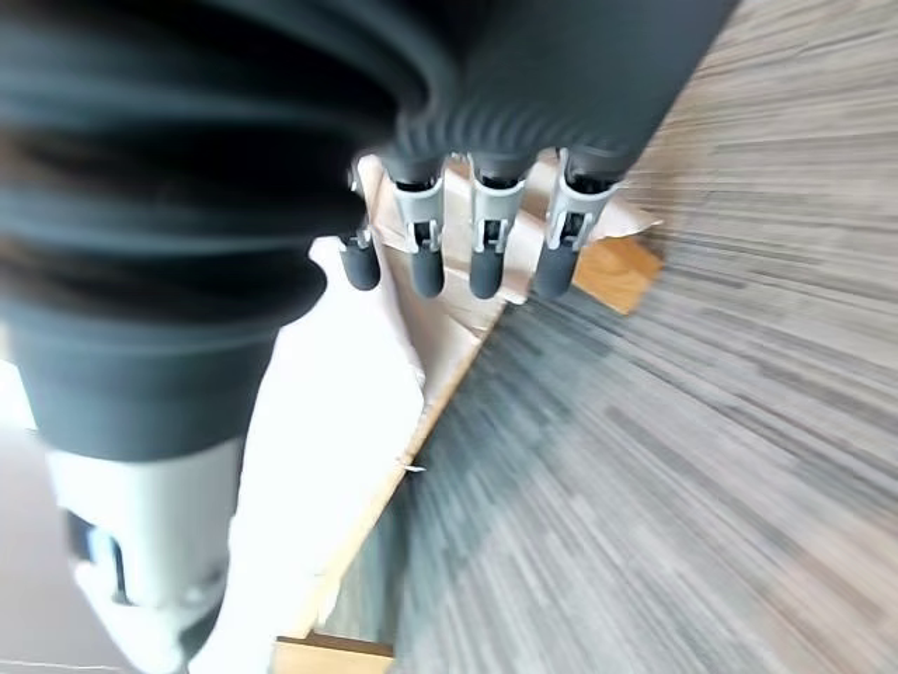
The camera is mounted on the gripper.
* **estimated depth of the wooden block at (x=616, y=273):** 75.4 centimeters.
